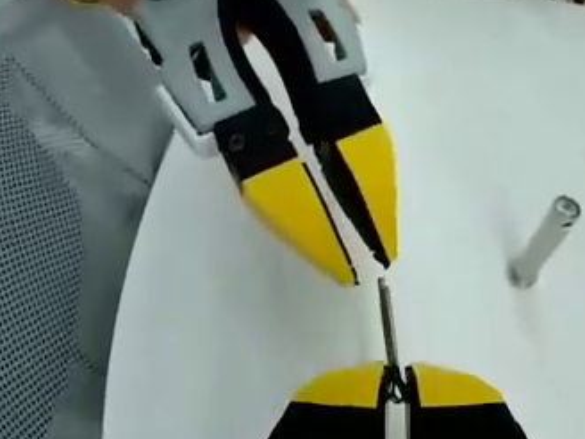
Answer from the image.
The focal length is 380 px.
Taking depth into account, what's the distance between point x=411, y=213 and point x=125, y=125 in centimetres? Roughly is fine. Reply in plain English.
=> Somewhere around 23 cm.
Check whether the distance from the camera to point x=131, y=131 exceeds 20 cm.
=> Yes
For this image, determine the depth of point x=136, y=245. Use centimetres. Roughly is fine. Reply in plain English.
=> Looks like 23 cm.
